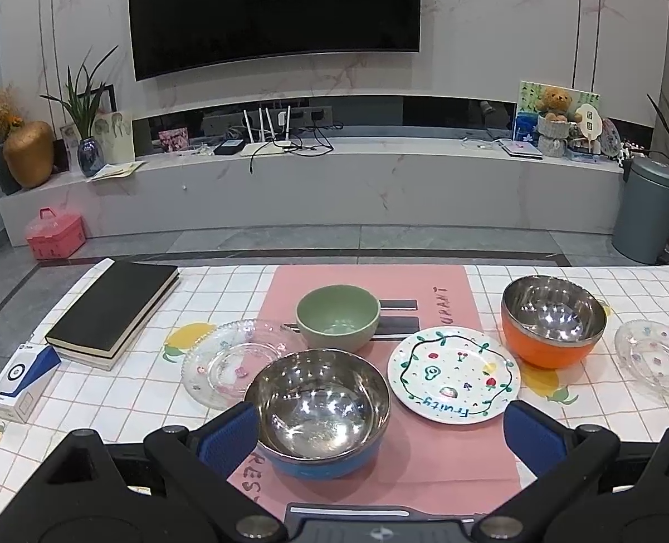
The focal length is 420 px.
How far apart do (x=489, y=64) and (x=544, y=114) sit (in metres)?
0.316

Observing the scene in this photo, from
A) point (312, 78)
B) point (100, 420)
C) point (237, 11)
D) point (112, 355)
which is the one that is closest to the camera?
point (100, 420)

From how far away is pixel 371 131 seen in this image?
176.0cm

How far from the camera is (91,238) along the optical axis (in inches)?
72.32

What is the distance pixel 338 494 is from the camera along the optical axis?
33.1 centimetres

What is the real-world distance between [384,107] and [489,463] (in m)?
1.636

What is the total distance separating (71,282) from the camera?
151.4 centimetres

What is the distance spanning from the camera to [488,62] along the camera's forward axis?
59.18 inches

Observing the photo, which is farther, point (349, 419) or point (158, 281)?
point (158, 281)

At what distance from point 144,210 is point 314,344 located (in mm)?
1570

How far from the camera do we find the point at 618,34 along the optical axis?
4.270 feet

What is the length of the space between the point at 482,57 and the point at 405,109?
1.357ft

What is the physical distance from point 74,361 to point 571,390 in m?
0.648

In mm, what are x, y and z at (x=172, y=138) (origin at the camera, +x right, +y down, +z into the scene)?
(-783, -643, 1824)

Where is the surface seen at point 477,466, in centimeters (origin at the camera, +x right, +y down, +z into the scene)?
(13.0, 18.1, 34.0)

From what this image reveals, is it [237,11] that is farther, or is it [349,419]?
[237,11]

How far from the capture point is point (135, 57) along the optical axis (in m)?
1.513

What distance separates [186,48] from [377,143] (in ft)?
3.023

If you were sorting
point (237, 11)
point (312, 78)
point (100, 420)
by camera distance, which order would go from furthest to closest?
point (312, 78) > point (237, 11) > point (100, 420)

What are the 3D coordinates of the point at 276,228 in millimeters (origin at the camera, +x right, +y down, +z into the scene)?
(-242, -180, 1715)

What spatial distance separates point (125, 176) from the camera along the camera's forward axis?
164.8 centimetres

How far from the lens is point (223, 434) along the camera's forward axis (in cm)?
11.2
